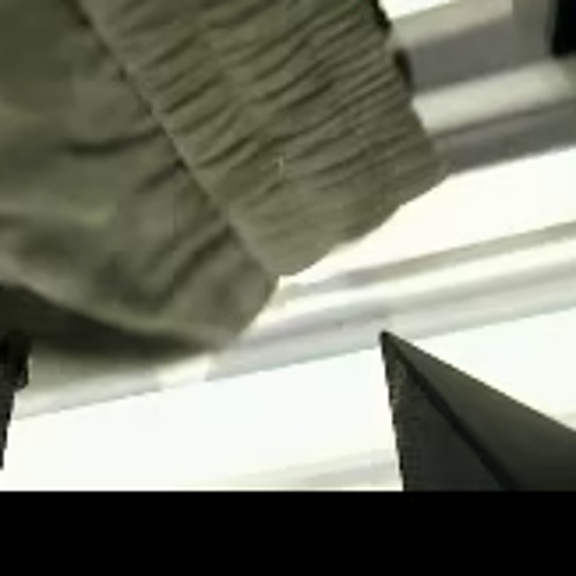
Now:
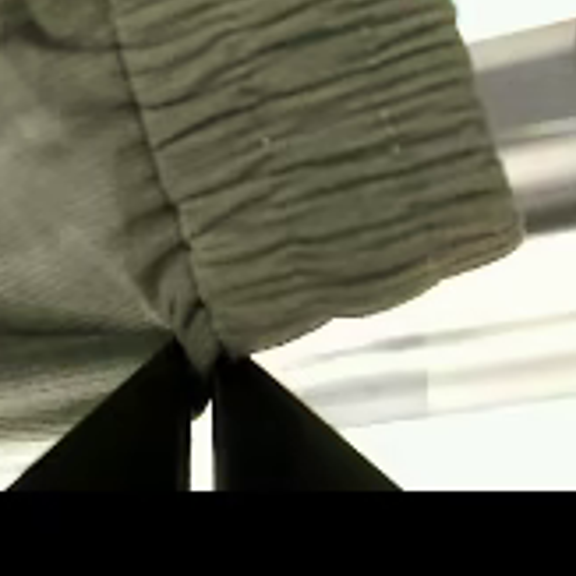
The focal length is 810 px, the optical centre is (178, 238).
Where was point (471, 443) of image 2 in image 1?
hidden
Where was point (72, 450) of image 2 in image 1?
on the gripper
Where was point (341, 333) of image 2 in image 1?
[323, 276]
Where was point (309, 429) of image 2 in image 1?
on the gripper
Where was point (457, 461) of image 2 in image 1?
hidden
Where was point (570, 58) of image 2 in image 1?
[519, 18]
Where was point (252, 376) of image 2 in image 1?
on the gripper
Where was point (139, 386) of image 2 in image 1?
on the gripper
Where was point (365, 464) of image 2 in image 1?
on the gripper
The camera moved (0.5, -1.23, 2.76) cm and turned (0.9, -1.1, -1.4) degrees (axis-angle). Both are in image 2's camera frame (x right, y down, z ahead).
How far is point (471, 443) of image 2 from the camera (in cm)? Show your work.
In image 1: hidden, so can't triangulate
Depth ≈ 30.1 cm
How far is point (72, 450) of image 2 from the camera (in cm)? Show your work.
In image 1: it moves with the camera, so can't triangulate
Depth ≈ 11.1 cm
